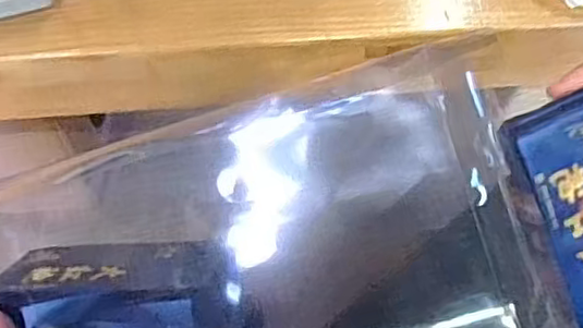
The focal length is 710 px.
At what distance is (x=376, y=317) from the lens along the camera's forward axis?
0.62 meters

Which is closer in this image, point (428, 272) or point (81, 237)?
point (428, 272)

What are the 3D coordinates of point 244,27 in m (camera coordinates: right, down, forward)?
(-0.040, -0.117, 0.601)

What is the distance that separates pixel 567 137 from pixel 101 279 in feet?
0.80

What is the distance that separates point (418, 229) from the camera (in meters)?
0.62

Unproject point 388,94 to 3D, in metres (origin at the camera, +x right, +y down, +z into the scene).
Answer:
(0.084, -0.061, 0.614)

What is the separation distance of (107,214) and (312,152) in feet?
2.39

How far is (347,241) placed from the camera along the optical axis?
2.071 feet

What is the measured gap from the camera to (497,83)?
0.62m

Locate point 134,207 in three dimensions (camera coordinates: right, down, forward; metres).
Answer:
(-0.283, 0.077, 1.297)

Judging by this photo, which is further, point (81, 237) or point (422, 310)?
point (81, 237)

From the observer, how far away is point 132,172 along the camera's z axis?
1225mm

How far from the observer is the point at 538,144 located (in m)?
0.32

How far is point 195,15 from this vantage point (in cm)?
60.2

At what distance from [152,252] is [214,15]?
0.880 feet

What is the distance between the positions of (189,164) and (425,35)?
0.70m

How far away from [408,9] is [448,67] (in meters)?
0.06

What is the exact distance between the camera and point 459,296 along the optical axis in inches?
23.97

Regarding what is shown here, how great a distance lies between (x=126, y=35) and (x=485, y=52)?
1.015 feet

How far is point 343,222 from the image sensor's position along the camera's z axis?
630 mm
